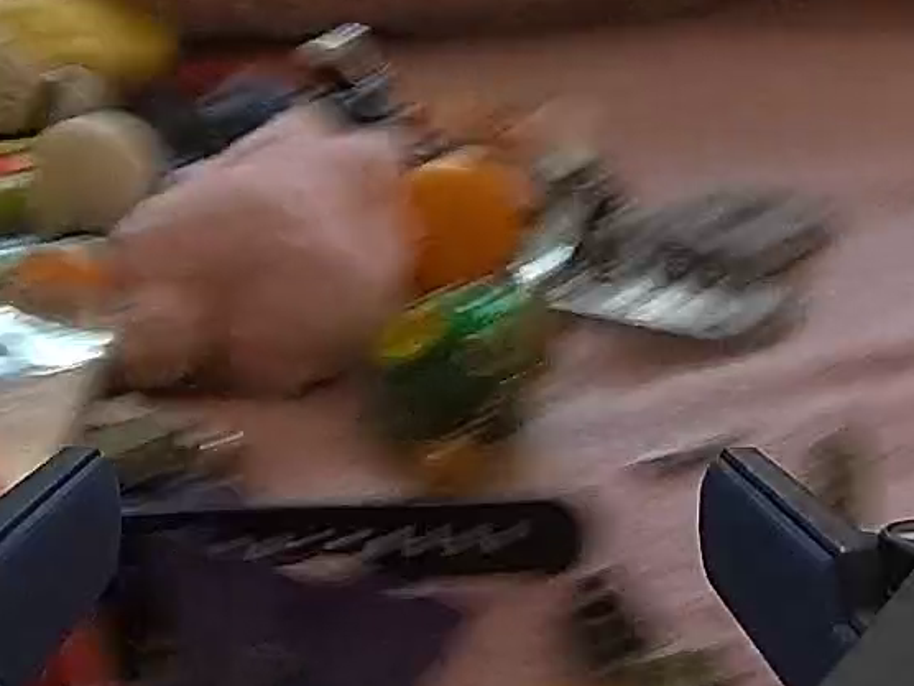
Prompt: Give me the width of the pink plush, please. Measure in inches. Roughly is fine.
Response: 3in.

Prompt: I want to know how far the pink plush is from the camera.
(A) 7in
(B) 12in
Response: (B) 12in

